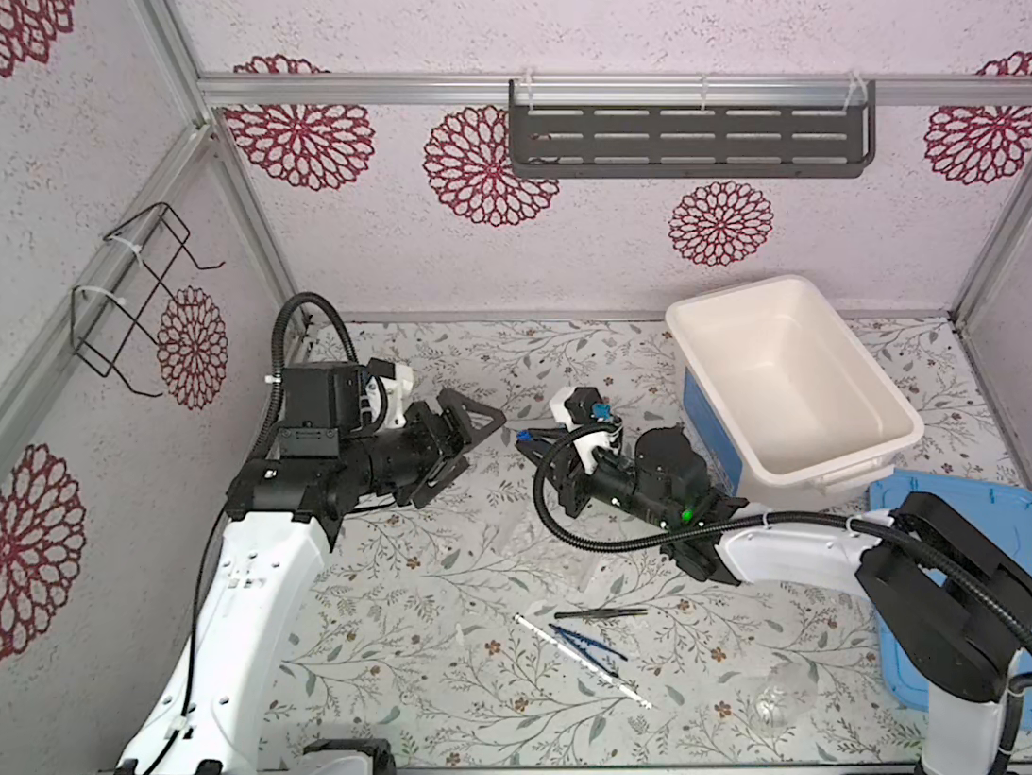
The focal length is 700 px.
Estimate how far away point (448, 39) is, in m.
0.915
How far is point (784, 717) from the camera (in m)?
0.822
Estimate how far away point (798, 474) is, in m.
0.840
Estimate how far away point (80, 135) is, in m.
0.761
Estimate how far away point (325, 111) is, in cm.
98.7
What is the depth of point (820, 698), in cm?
83.7
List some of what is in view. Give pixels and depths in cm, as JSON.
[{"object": "white plastic bin", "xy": [793, 409], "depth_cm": 111.7}]
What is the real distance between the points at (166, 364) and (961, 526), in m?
0.934
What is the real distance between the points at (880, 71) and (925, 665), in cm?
77.5
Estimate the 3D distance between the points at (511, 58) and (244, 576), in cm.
73.3
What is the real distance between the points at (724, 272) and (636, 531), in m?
0.501
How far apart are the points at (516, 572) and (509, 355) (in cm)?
39.1
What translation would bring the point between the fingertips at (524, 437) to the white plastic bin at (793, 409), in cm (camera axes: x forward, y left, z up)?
29.5, -39.5, 2.1
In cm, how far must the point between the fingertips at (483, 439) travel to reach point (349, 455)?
17.5
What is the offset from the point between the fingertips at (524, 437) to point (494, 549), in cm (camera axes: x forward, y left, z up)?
13.7, 5.6, -16.4
